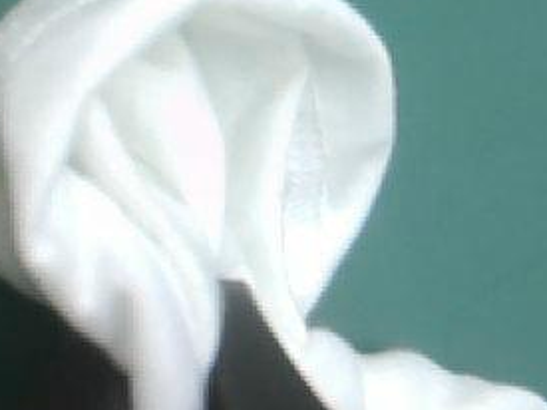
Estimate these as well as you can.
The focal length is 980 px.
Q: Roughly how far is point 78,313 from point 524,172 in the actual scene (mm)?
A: Roughly 110 millimeters in a straight line.
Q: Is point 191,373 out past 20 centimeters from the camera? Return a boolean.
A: false
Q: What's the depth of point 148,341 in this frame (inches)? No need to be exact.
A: Looks like 4 inches.
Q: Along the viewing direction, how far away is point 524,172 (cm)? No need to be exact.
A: Depth: 19 centimeters.
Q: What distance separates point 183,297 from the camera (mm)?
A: Somewhere near 105 millimeters.
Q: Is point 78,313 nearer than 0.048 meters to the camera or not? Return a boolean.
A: false
